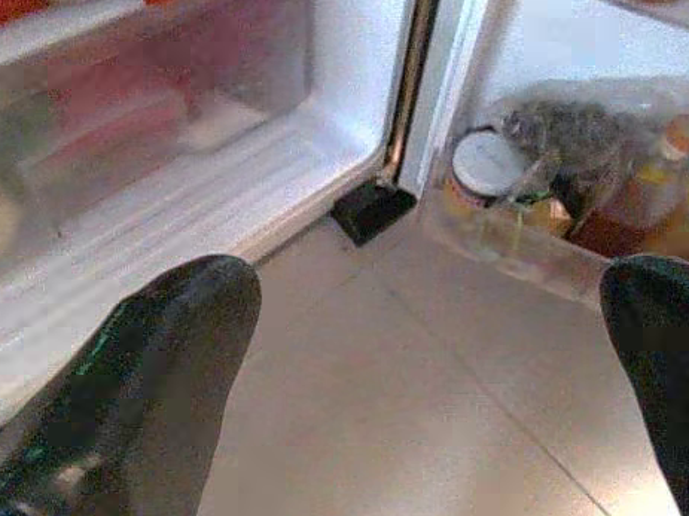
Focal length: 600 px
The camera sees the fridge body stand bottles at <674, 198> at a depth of 55 centimetres.
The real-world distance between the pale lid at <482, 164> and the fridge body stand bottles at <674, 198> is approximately 19 centimetres.
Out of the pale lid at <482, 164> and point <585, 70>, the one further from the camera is the pale lid at <482, 164>.
